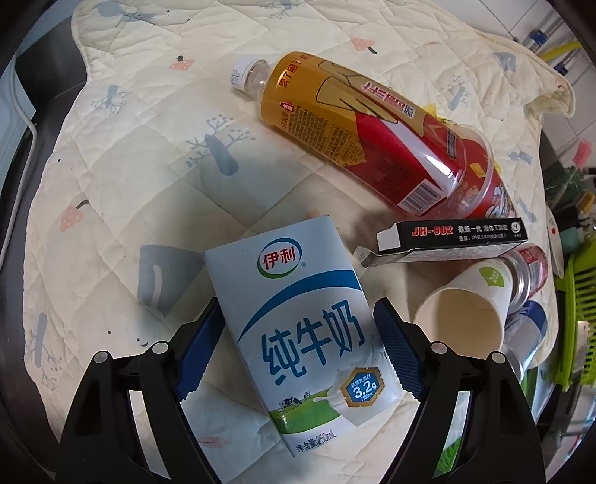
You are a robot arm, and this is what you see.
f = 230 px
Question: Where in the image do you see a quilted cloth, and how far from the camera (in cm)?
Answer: column 130, row 185, 13 cm

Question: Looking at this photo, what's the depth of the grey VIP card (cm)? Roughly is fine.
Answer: not found

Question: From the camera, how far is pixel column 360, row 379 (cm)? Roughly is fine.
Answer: 9 cm

